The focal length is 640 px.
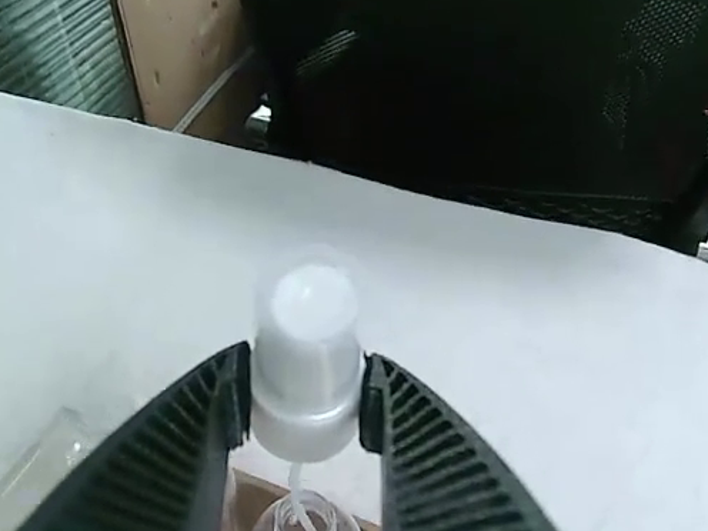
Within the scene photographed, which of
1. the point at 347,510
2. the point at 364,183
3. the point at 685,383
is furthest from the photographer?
the point at 364,183

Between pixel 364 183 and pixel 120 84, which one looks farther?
pixel 120 84

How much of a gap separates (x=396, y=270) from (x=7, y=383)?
0.246m

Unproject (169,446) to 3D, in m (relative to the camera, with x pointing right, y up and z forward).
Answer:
(-0.030, -0.029, 0.102)

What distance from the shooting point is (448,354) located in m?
0.388

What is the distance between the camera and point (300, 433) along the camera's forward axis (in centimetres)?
13.6

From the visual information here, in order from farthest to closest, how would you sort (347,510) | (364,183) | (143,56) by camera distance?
(143,56) → (364,183) → (347,510)

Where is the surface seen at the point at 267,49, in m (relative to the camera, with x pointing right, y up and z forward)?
(-0.077, 0.193, 0.577)

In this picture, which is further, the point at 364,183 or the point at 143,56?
the point at 143,56

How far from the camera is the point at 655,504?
1.079ft

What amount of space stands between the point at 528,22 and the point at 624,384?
23.1 centimetres

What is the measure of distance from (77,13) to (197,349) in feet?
3.145

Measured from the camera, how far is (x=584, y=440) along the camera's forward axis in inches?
13.87

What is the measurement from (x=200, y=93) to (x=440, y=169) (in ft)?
3.264

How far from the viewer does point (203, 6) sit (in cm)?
136.7

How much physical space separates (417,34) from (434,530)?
0.430 m

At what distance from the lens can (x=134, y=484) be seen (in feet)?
0.300

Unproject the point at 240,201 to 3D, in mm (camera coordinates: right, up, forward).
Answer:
(-85, 48, 478)

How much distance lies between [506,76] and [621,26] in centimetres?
8.7

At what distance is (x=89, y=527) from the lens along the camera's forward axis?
82mm

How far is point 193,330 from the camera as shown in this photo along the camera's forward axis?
0.391 m

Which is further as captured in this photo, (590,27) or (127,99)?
(127,99)

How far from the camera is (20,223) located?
1.485 feet
